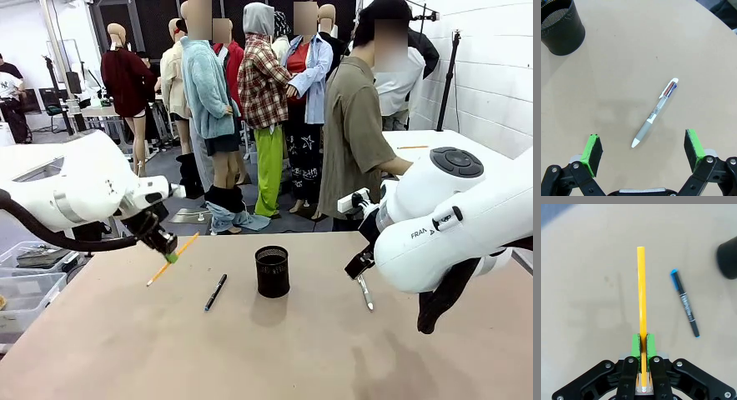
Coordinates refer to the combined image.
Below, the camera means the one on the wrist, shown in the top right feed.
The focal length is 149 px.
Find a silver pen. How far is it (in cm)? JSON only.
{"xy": [656, 112], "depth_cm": 24.4}
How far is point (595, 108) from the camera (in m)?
0.238
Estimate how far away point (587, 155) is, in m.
0.103
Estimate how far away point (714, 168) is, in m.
0.081
